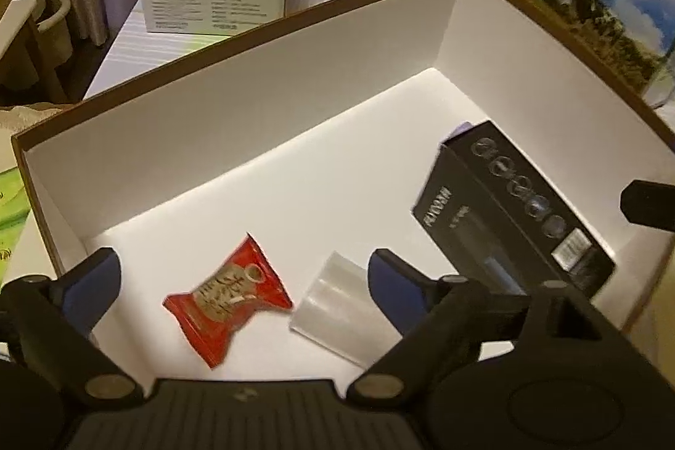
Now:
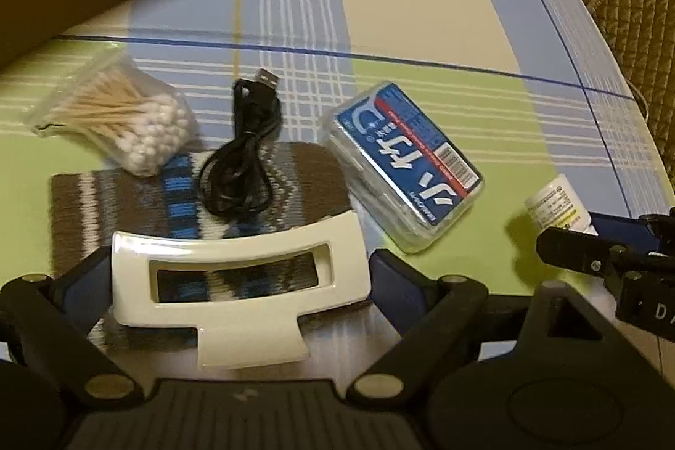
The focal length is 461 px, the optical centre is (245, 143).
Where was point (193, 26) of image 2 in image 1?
hidden
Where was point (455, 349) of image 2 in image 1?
on the gripper
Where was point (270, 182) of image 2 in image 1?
out of view
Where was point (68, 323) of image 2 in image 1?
on the gripper
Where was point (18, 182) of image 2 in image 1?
out of view
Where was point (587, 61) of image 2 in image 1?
out of view
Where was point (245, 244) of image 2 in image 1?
out of view
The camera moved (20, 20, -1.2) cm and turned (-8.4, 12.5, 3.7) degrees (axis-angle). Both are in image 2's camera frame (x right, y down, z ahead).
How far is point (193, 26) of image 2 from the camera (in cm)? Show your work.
Same point in image 1: hidden, so can't triangulate
Depth ≈ 28.4 cm
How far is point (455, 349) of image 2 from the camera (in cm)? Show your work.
Same point in image 1: it moves with the camera, so can't triangulate
Depth ≈ 7.2 cm
